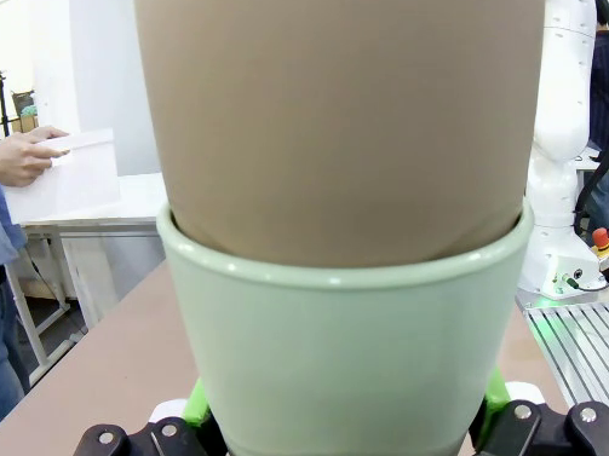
estimated 3D distance, pixel column 391, row 294 to pixel column 174, row 150: 39 mm
depth order pixel column 506, row 345 vs pixel column 128, row 69 - farther: pixel column 128, row 69
estimated depth of pixel column 16, row 59: 2922 mm
pixel column 391, row 294 z-depth: 61 mm
Distance (pixel column 16, row 59, pixel column 578, row 87): 3847 mm
